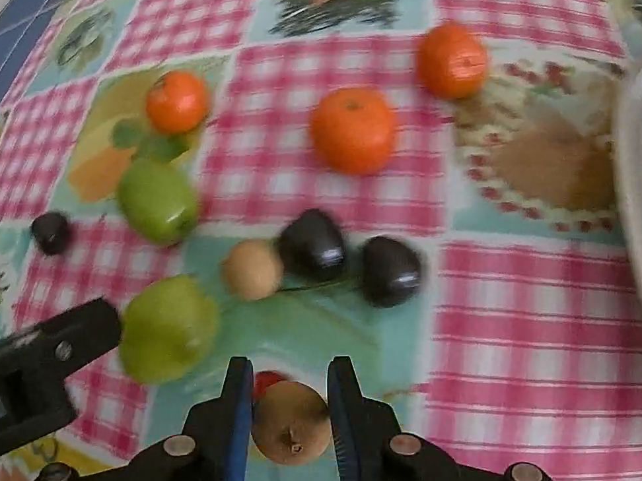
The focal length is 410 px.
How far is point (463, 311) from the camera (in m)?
0.146
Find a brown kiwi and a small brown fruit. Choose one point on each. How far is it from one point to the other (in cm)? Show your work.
Brown kiwi: pixel (292, 423), depth ~ 10.8 cm
Small brown fruit: pixel (252, 268), depth ~ 15.4 cm
Offset in the image plane ~ 4.6 cm
Depth offset = 15.4 - 10.8 = 4.6 cm
Straight-line distance = sqrt(offset in the image plane**2 + depth offset**2) = sqrt(4.6**2 + 4.6**2) = 6.5 cm
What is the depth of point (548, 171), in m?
0.151
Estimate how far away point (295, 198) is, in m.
0.183
